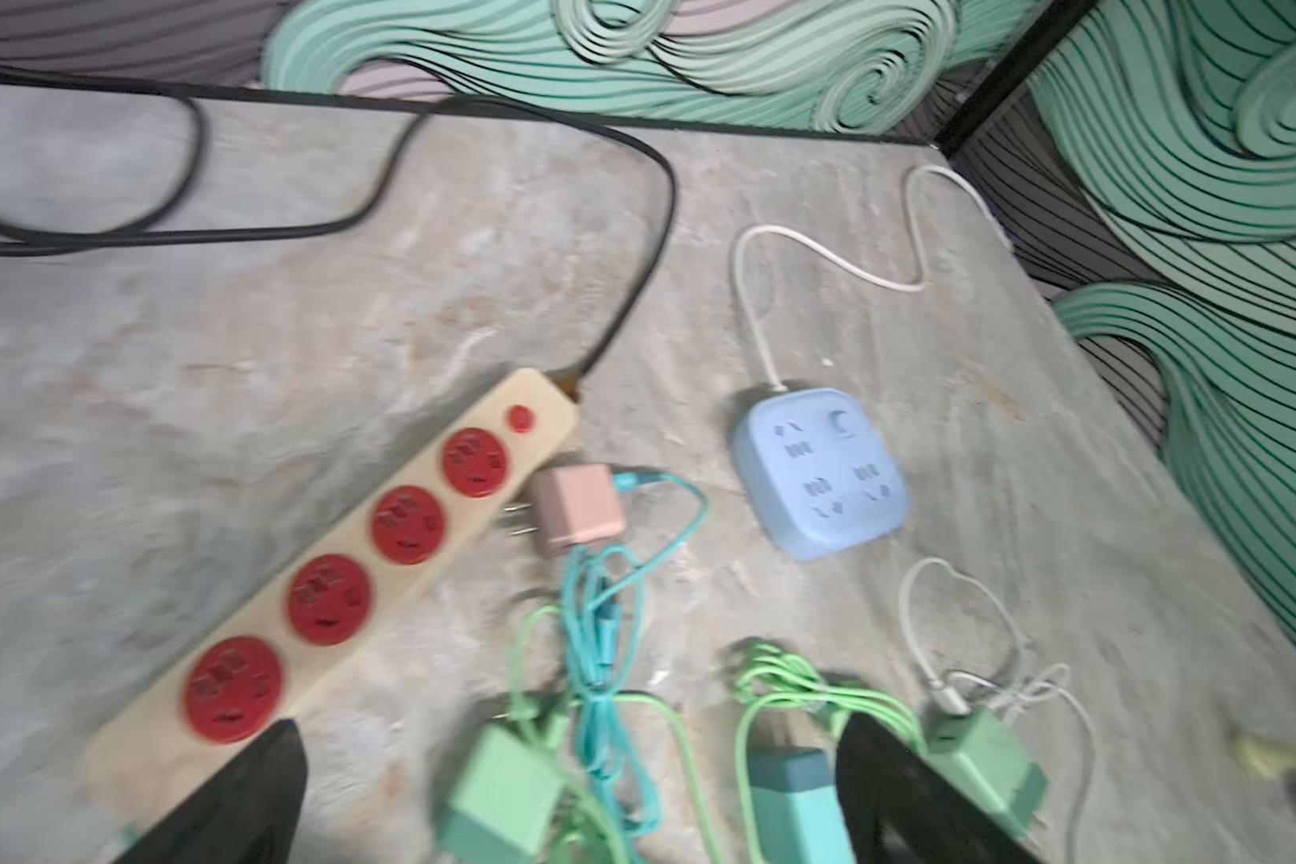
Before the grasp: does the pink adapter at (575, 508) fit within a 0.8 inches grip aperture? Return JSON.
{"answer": false}
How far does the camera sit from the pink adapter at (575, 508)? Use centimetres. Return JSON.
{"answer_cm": 28.4}
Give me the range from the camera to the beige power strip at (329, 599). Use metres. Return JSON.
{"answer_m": 0.234}
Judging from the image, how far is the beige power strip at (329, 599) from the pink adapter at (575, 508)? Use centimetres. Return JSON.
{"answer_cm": 12.3}
